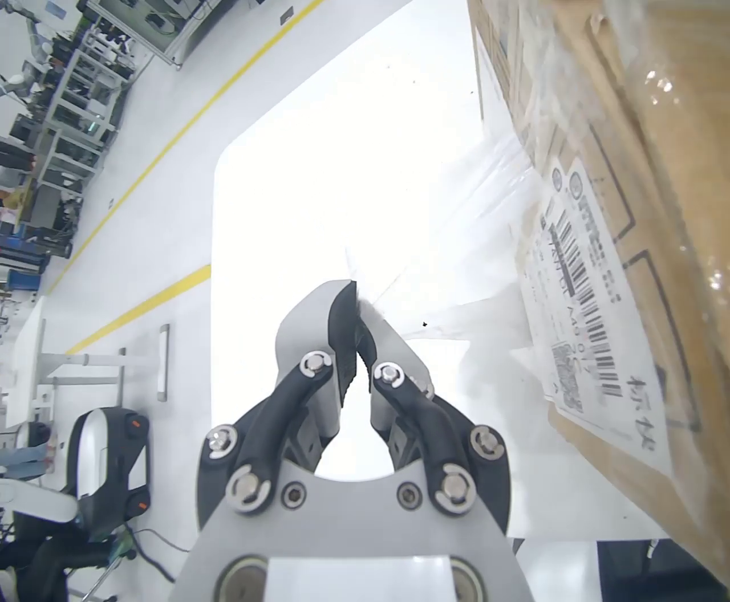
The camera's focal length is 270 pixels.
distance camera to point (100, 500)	4 feet.
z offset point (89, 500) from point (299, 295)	3 feet.
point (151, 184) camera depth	8 feet.
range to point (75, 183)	12 feet.
